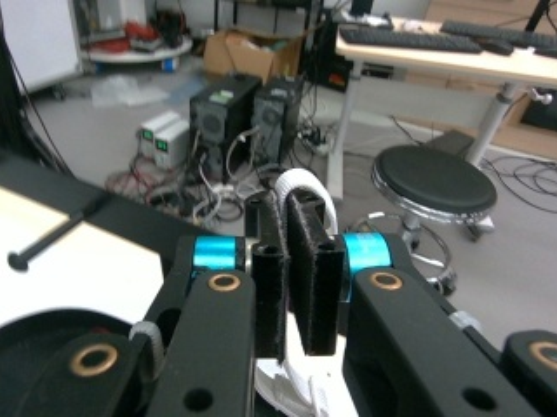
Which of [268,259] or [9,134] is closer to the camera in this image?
[268,259]

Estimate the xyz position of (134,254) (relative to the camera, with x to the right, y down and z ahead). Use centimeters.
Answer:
(-15.1, 4.8, 38.4)

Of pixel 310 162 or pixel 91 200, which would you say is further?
pixel 310 162

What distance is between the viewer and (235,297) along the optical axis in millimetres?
64

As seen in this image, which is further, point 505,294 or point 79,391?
point 505,294

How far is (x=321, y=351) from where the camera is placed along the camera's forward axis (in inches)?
3.53

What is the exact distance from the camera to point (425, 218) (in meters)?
0.963

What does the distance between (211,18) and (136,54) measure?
0.744 metres

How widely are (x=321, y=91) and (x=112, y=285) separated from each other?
2457mm

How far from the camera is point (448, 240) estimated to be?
154.5 centimetres

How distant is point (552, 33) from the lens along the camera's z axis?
1.454 meters

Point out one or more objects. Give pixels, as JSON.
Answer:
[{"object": "white band", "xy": [303, 185]}]

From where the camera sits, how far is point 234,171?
5.467 feet

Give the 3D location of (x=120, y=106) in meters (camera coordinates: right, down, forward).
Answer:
(-0.904, -0.585, 2.089)

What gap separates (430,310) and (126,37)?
2.898 meters

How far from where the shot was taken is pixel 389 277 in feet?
0.237

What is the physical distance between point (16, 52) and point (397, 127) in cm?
211.3

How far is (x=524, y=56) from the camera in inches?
49.67
